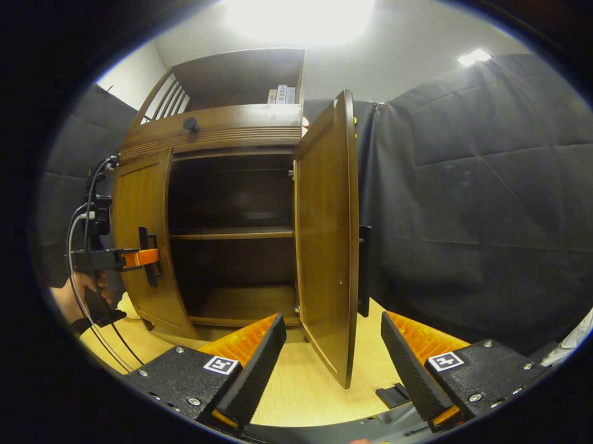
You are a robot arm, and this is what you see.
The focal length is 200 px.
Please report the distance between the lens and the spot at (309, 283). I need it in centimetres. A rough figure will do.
35
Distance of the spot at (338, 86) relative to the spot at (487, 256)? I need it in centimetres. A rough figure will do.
156
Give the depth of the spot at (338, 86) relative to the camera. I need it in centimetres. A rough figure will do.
117
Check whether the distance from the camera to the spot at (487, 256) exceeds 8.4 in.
yes
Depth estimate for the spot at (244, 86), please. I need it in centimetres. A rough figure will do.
71
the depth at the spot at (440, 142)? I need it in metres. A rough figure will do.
0.60
